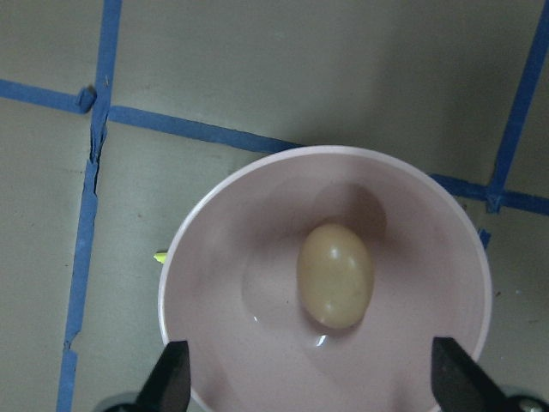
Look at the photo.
| the egg breadth | 4.2 centimeters |
| Euclidean the bowl @ column 262, row 356–the egg @ column 334, row 261 | 7.5 centimeters |
